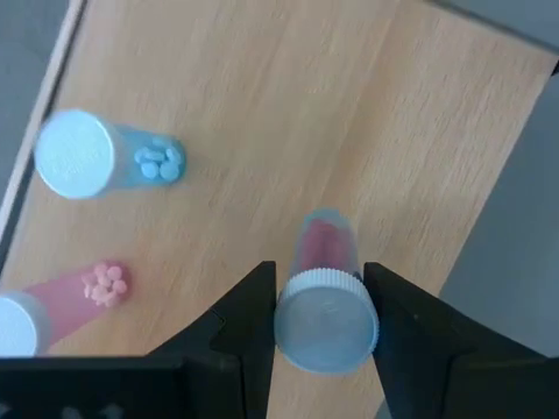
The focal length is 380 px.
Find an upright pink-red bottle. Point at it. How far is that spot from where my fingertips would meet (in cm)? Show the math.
Where the fingertips would meet: at (321, 278), depth ≈ 11.0 cm
Upright pink-red bottle: at (325, 305), depth ≈ 8.8 cm
Forward = object depth − fingertip depth = 8.8 − 11.0 = -2.2 cm
Right of the fingertips ≈ -0.1 cm
Down from the fingertips ≈ 0.3 cm
Straight-line distance = √(forward² + right² + down²) = √((-2.2)² + (-0.1)² + 0.3²) = 2.2 cm
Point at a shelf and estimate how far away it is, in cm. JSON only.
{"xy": [376, 128], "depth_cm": 16.0}
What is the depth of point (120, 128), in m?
0.120
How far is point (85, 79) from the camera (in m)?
0.172
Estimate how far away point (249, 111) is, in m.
0.165
